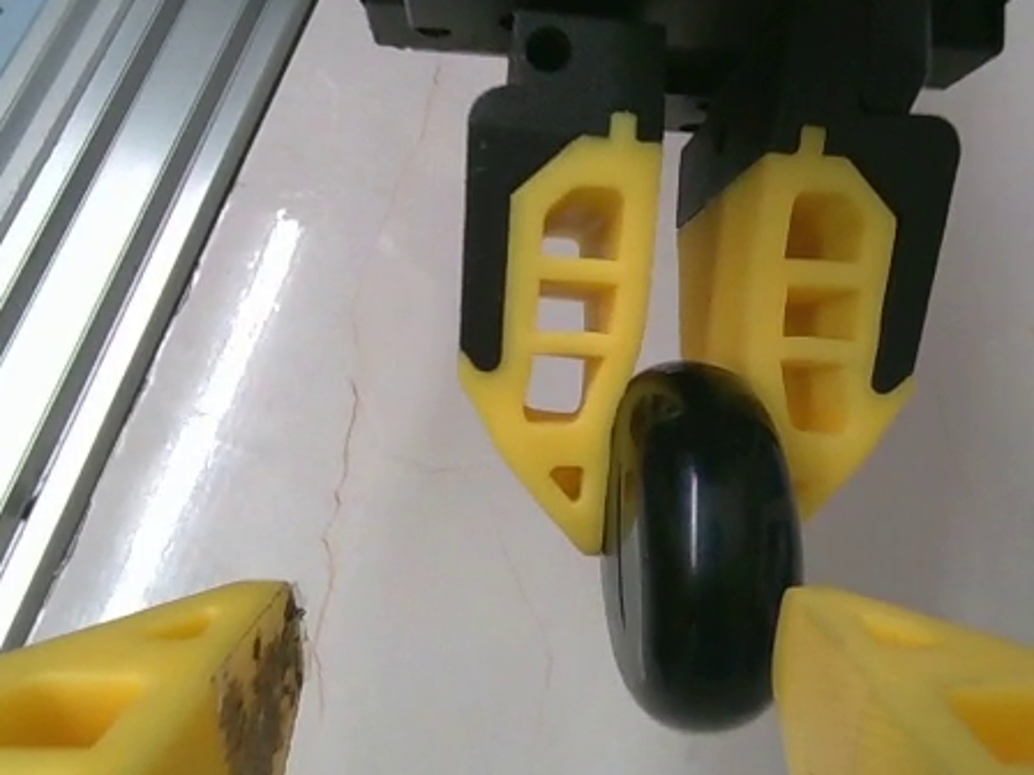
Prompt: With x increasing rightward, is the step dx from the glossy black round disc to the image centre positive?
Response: no

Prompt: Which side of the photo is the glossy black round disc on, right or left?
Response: right

